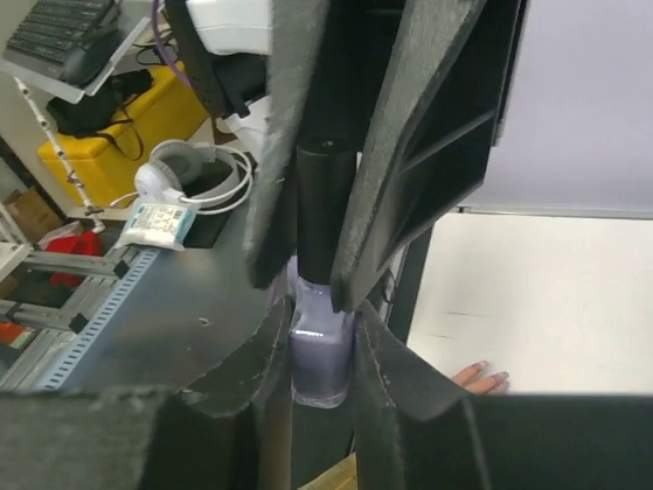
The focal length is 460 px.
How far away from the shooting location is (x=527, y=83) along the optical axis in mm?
659

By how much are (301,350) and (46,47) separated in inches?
32.00

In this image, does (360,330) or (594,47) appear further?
(594,47)

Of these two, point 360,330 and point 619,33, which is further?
point 619,33

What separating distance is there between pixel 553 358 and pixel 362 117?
0.517 m

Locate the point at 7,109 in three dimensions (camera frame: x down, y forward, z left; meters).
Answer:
(-0.684, 2.298, 1.606)

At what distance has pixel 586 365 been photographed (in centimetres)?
53.1

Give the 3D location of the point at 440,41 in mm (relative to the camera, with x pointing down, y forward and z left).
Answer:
(-45, 101, -25)

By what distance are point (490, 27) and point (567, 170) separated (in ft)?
2.327

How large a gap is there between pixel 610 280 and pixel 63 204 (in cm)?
271.8

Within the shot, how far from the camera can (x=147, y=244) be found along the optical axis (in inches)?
32.94

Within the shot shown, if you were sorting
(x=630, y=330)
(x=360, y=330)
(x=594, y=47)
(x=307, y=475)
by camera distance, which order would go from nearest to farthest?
1. (x=360, y=330)
2. (x=307, y=475)
3. (x=630, y=330)
4. (x=594, y=47)

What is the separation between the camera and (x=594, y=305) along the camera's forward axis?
0.586m

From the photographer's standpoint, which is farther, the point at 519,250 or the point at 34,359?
the point at 34,359

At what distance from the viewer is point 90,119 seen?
236.3 cm

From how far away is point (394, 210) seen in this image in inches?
4.40

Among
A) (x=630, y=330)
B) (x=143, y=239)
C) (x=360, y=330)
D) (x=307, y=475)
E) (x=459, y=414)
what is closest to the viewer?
(x=459, y=414)

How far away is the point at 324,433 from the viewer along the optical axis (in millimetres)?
540

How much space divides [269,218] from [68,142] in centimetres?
265.8

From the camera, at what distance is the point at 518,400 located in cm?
3.4

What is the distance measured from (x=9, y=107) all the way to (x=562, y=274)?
264.7cm

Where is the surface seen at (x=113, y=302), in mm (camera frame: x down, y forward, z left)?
(101, 793, 372)

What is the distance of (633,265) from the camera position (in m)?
0.617
